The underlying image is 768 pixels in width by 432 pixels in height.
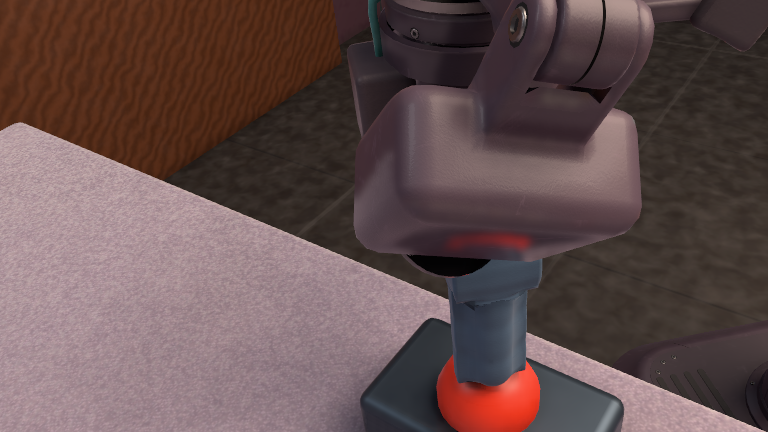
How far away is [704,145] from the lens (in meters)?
1.883

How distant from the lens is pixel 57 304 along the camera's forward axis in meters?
0.553

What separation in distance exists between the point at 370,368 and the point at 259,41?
188.0 cm

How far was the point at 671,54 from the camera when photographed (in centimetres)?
232.6

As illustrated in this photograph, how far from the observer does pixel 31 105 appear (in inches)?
64.78

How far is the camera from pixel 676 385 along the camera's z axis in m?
1.042

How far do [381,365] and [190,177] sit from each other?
1.679 m

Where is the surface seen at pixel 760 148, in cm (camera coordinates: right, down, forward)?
(101.5, -18.2, 184.4)

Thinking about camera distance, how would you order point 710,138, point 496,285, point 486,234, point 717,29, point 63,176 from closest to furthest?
point 486,234
point 717,29
point 496,285
point 63,176
point 710,138

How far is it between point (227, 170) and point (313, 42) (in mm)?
627

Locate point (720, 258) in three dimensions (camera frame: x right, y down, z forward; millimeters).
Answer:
(753, 95, 1531)

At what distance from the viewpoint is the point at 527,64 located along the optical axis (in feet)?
0.488

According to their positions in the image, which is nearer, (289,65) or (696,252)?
(696,252)

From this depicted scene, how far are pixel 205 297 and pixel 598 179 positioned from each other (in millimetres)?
423

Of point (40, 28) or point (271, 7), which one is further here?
point (271, 7)

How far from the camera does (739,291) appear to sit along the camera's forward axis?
1.447 m

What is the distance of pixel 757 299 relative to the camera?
142.5 centimetres

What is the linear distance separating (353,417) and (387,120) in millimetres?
301

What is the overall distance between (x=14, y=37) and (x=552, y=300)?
4.434 feet

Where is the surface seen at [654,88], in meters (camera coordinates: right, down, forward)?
(0.853, -0.402, 2.157)

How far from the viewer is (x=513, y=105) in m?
0.159

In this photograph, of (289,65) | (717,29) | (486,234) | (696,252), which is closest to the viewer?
(486,234)

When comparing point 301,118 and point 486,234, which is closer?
point 486,234
